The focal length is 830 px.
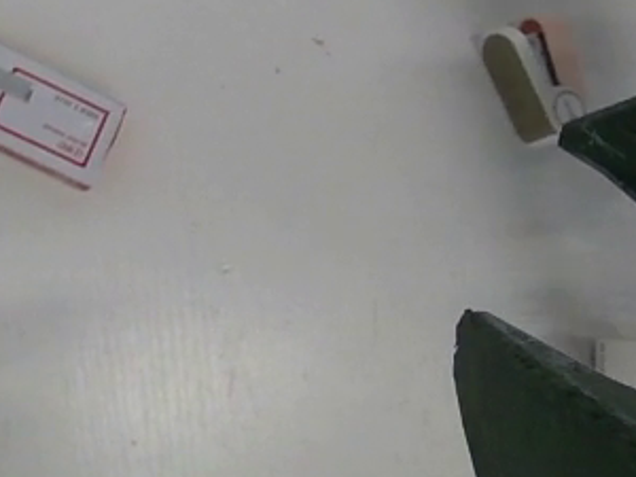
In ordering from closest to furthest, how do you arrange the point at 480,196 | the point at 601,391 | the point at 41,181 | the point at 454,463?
1. the point at 601,391
2. the point at 41,181
3. the point at 454,463
4. the point at 480,196

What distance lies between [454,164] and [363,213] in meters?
0.06

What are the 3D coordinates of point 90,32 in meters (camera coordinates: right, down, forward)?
(-0.099, -0.089, 0.350)

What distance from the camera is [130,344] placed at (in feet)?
1.12

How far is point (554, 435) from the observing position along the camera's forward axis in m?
0.11

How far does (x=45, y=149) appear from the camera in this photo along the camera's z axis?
12.75 inches

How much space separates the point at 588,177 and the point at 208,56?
22.0cm

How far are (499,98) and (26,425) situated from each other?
0.28 metres

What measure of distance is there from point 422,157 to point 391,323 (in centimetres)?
8.4

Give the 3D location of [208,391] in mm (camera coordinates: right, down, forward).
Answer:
(-47, 65, 355)

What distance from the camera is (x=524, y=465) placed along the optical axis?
119 mm

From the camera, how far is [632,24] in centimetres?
49.8

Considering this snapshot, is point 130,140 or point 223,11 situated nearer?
point 130,140

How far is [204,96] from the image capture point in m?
0.37

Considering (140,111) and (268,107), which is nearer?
(140,111)

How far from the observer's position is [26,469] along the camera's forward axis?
0.32 meters

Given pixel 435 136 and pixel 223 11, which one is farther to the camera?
pixel 435 136

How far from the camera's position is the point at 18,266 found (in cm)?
32.4

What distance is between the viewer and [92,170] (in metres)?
0.33

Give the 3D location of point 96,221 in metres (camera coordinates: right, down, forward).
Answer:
(-0.093, -0.007, 0.341)

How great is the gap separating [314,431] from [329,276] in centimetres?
7.0

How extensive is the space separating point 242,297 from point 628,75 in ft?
0.88

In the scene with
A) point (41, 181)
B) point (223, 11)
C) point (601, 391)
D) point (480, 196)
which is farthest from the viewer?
point (480, 196)
